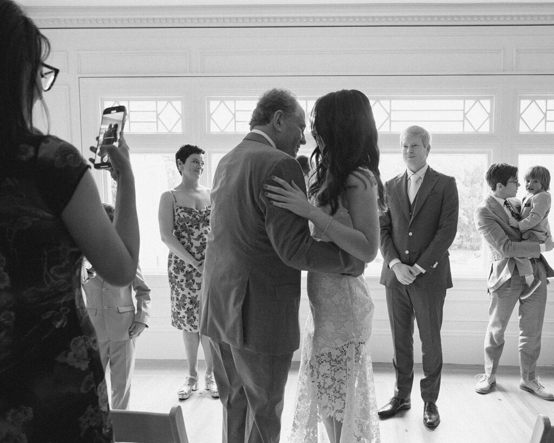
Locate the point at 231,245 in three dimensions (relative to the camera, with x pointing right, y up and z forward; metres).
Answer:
(-0.17, -0.09, 1.71)

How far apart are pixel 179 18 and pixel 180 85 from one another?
0.59 m

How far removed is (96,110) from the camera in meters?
4.45

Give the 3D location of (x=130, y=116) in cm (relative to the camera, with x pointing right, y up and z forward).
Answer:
(-142, 102, 455)

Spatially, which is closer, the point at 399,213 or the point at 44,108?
the point at 44,108

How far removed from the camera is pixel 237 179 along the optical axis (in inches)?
66.7

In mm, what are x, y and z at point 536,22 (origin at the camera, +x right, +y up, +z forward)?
(2296, 1753, 4148)

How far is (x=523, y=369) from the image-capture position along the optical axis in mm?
3670

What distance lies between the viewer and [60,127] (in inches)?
176

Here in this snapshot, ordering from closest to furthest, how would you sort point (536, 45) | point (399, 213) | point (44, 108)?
point (44, 108) → point (399, 213) → point (536, 45)

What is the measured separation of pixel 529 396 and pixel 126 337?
2.98 meters

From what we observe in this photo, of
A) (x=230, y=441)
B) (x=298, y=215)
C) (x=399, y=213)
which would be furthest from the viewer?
(x=399, y=213)

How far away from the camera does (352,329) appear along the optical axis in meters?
1.83

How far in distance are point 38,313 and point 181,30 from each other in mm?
3995

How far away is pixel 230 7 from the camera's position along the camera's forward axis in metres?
4.18

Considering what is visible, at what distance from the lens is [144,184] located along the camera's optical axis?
15.3 ft

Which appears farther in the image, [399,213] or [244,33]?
[244,33]

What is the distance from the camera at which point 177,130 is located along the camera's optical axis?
4.51 metres

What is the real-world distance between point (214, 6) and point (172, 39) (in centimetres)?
49

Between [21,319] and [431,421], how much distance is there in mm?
2835

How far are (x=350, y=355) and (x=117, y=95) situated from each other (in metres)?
3.60

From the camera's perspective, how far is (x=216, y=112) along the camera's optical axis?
4457mm

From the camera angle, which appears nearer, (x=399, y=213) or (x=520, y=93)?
(x=399, y=213)
